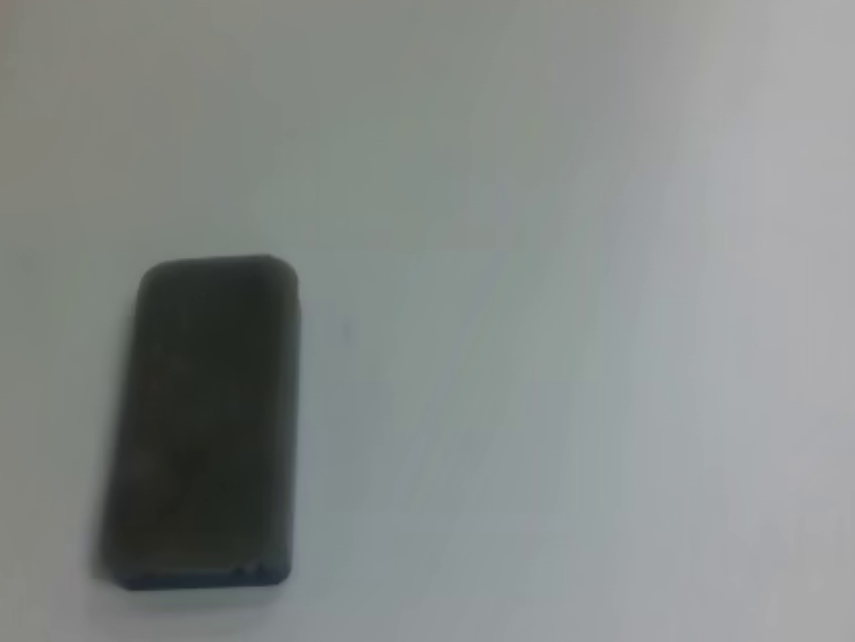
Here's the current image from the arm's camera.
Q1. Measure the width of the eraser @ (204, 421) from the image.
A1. 5.0 cm

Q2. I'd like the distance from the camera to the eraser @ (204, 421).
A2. 34.4 cm

